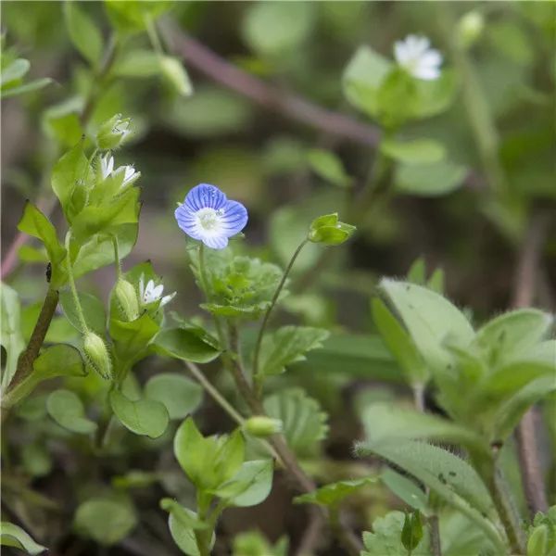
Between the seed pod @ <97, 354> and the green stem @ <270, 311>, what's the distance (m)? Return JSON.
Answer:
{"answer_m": 0.026}
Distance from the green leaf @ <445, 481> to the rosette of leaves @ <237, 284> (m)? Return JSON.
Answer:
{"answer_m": 0.040}
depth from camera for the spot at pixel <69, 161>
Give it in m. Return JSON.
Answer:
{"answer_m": 0.186}
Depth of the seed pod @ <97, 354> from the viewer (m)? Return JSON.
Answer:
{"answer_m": 0.185}
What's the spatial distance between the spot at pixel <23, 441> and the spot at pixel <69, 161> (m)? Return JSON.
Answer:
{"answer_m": 0.061}
